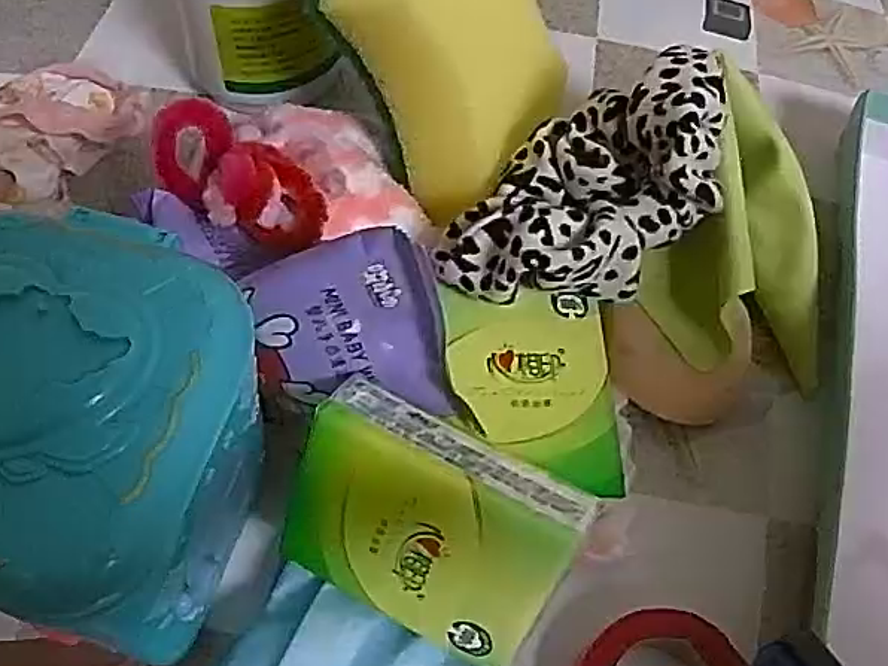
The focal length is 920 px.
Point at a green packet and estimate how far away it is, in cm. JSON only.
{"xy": [461, 540], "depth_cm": 20.0}
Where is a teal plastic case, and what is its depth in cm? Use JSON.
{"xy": [46, 432], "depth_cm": 17.3}
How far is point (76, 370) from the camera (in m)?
0.177
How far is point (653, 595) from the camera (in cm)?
25.2
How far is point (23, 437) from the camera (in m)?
0.173
